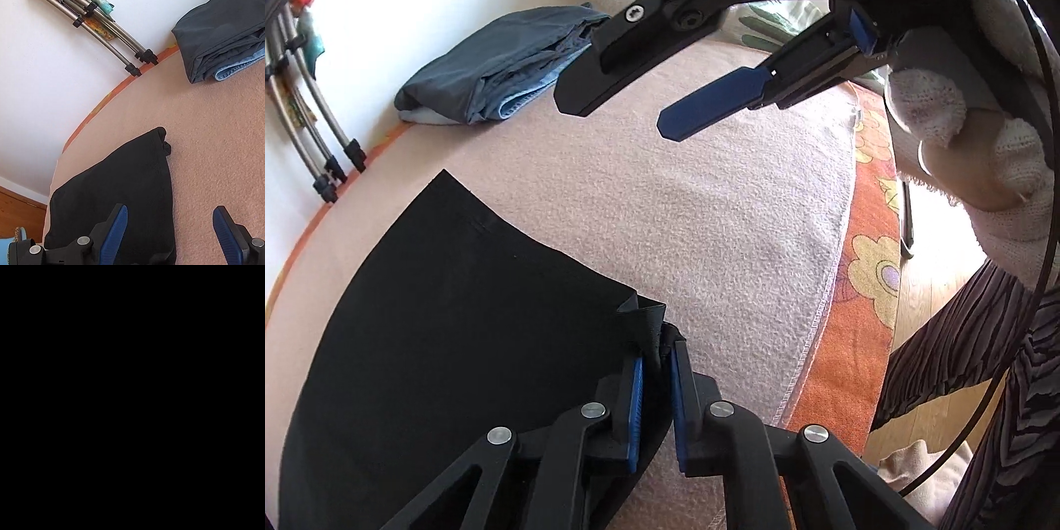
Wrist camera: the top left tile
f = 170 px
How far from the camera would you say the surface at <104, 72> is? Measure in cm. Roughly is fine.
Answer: Its depth is about 60 cm.
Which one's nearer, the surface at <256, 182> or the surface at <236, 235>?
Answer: The surface at <236, 235>.
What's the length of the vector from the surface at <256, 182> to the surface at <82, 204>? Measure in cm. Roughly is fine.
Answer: ~29 cm
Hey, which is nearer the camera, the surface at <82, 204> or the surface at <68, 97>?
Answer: That would be the surface at <82, 204>.
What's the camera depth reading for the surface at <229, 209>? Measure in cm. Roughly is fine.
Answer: Its depth is about 13 cm.
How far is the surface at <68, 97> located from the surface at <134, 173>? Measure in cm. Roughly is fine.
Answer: They're about 55 cm apart.
